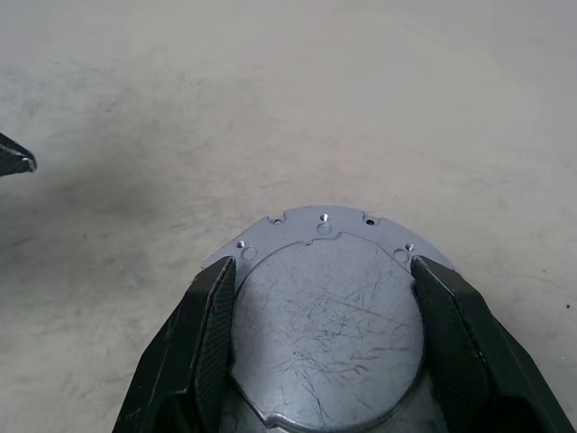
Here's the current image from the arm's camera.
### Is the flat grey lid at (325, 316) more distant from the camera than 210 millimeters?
No

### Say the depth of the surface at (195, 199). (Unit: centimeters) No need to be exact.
16

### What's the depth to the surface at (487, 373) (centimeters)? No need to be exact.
6

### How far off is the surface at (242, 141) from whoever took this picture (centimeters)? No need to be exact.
19

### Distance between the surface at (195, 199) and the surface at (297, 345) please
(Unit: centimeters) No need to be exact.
10

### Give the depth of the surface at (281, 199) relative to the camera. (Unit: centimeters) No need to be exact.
16

